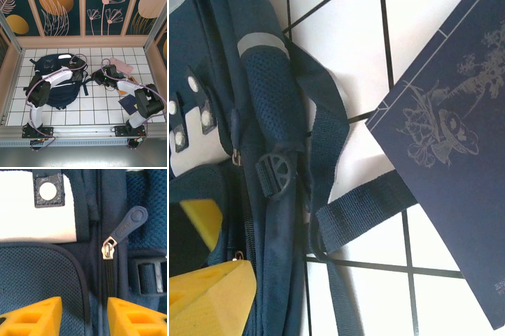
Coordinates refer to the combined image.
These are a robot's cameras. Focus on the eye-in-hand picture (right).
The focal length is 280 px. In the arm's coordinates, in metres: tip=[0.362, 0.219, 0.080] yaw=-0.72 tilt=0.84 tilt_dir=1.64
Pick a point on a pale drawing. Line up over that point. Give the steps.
Pale drawing: at (453, 131)
Spot straight below the gripper: (452, 246)
Error right in the picture ≈ 0.003 m
Error up in the picture ≈ 0.057 m
Picture right, in the arm's axes = (cos(yaw), sin(yaw)) = (cos(-0.72), sin(-0.72)) = (0.752, -0.659)
Picture up, in the arm's axes = (-sin(yaw), cos(yaw)) = (0.659, 0.752)
Move = error right · picture right + error up · picture up = 0.003 · (0.752, -0.659) + 0.057 · (0.659, 0.752) = (0.040, 0.041) m
Goal = tip + move = (0.362, 0.219) + (0.040, 0.041) = (0.402, 0.260) m
Length of the move = √(0.040² + 0.041²) = 0.057 m
Already lined up (within 0.02 m)? 0.057 ≥ 0.02, so no
